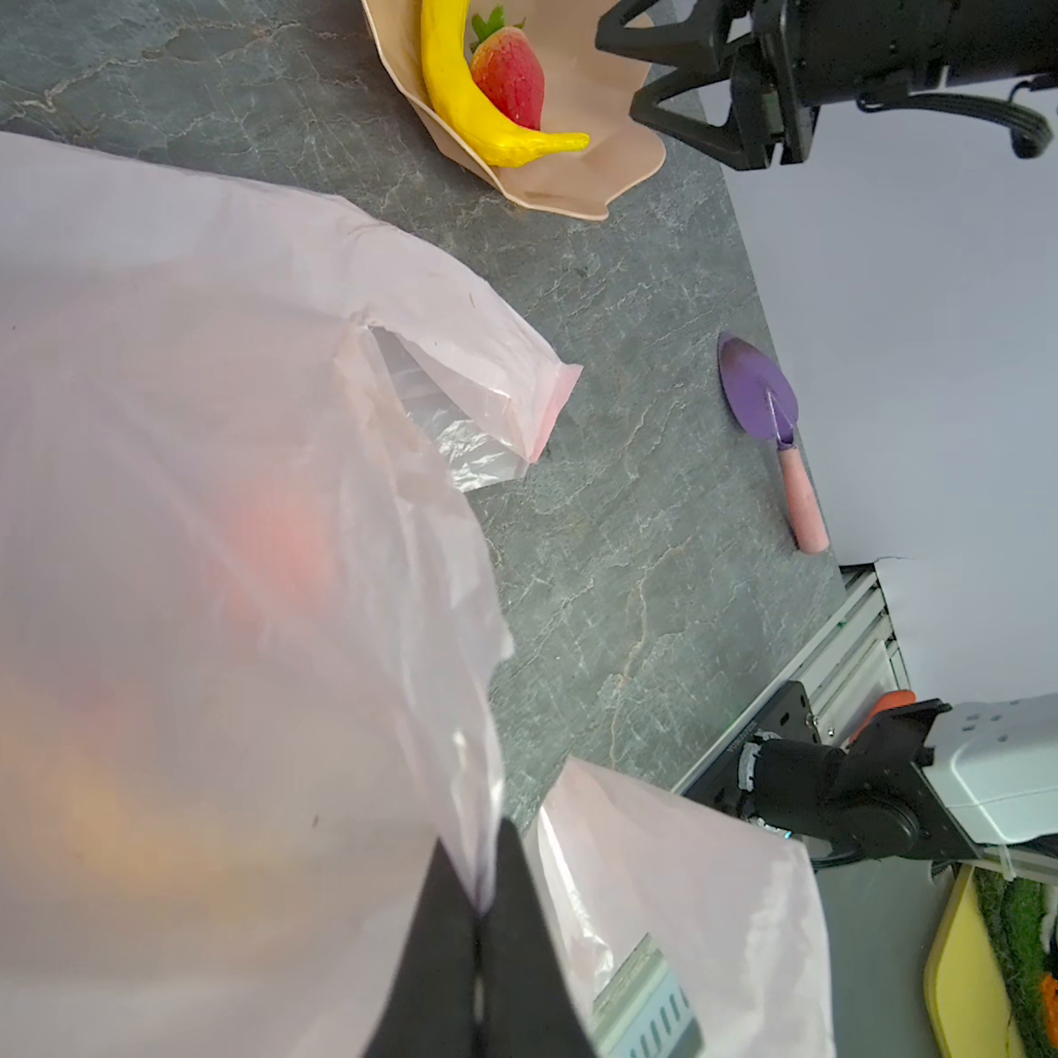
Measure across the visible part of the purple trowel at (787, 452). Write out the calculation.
Actual span: about 20.1 cm
Edge pixels: (729, 334), (827, 534)
Span in pixels = sqrt((827 - 729)^2 + (534 - 334)^2) = 223 px
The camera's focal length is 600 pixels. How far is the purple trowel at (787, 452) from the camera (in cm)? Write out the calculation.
Depth = focal length * actual span / span in pixels = 600 * 20.1 / 223 = 54.1 cm
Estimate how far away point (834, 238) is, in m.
0.57
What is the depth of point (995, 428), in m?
0.54
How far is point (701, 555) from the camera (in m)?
0.49
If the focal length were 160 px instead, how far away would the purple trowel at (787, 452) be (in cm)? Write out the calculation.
Depth = focal length * actual span / span in pixels = 160 * 20.1 / 223 = 14.4 cm
